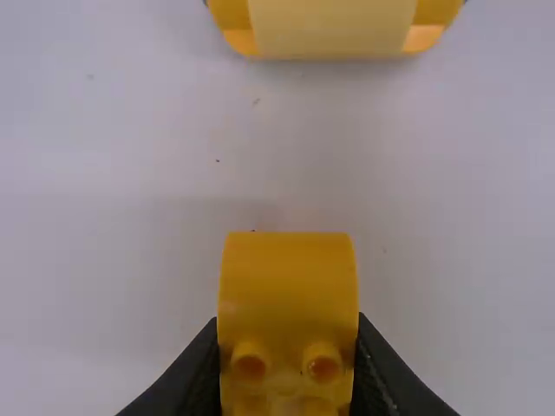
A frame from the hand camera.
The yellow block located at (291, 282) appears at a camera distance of 77 mm.
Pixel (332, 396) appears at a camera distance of 77 mm.
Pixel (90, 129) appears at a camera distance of 113 mm.
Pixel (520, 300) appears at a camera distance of 113 mm.
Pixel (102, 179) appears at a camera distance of 118 mm.
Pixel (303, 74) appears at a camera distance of 100 mm.
